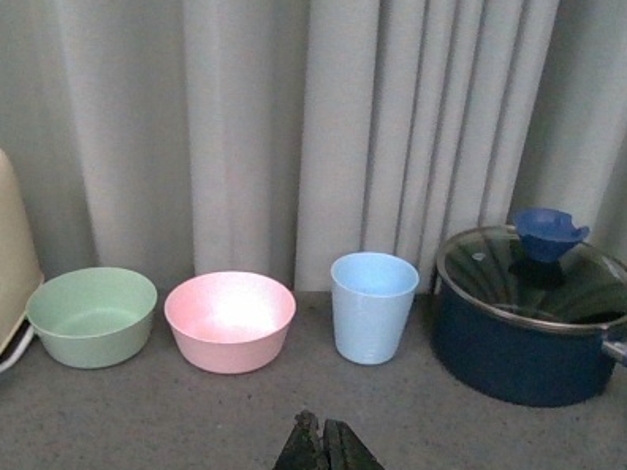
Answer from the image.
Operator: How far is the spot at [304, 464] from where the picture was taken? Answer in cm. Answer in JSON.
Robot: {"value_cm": 8.2}
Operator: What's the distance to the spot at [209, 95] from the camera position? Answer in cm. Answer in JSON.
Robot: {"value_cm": 56.5}
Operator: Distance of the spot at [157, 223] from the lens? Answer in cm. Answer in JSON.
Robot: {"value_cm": 65.6}
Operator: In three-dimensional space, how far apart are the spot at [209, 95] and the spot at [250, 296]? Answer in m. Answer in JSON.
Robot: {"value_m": 0.191}
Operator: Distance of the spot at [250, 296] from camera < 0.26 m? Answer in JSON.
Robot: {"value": false}
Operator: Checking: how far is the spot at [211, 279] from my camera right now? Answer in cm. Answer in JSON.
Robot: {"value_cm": 61.2}
